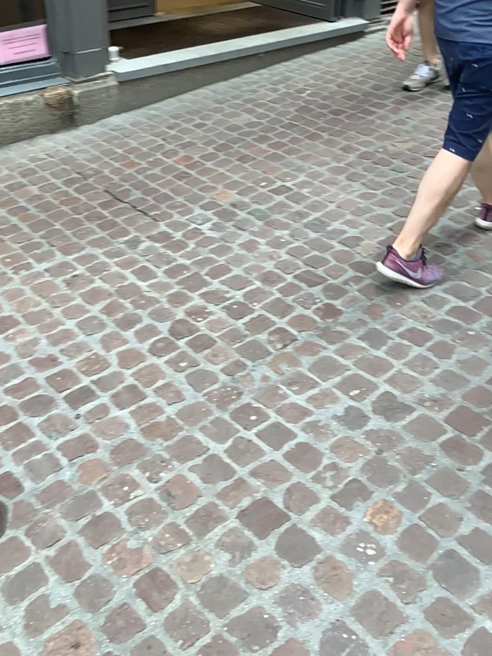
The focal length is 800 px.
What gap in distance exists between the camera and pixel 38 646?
1742 millimetres

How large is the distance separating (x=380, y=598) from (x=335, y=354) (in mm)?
903

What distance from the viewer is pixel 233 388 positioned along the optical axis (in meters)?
2.44

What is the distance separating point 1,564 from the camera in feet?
6.31

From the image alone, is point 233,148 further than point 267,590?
Yes

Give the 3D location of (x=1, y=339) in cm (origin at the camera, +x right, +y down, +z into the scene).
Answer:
(-82, 4, 267)

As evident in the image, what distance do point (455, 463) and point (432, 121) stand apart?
2.49m

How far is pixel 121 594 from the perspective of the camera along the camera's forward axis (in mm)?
1838

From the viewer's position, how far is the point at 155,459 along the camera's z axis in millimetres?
2202

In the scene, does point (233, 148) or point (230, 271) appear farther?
point (233, 148)

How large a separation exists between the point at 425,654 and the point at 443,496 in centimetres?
44

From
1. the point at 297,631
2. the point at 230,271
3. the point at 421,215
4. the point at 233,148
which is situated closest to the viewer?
the point at 297,631

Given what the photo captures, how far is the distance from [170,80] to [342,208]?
170 cm

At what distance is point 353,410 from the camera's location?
91.9 inches

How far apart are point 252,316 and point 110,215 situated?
98 cm

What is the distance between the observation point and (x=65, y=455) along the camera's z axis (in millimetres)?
2221

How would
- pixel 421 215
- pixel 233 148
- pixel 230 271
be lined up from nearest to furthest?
pixel 421 215 < pixel 230 271 < pixel 233 148

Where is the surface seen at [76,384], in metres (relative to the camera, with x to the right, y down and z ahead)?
(-0.52, 0.17, 2.48)

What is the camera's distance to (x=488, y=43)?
245 centimetres

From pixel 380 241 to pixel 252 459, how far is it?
1.26m

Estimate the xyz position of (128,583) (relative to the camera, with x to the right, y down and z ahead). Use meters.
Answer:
(-0.27, 0.58, 1.86)

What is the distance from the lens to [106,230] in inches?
129
